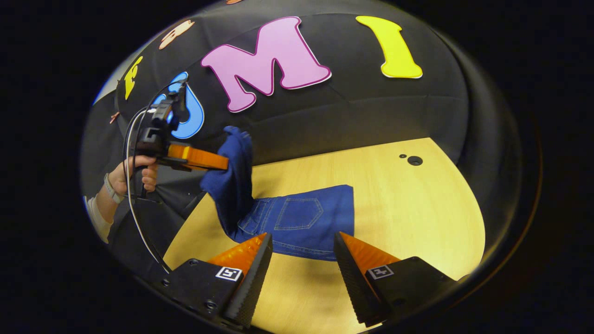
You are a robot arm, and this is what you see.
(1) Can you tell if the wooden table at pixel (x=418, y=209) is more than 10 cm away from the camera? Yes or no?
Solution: yes
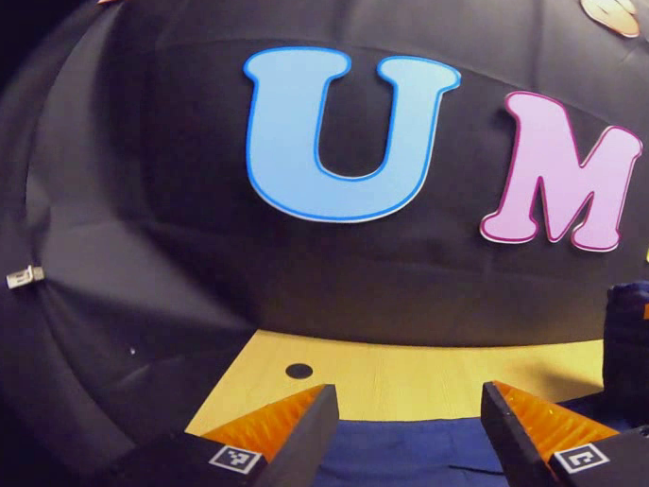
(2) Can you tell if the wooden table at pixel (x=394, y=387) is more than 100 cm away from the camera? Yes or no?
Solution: no
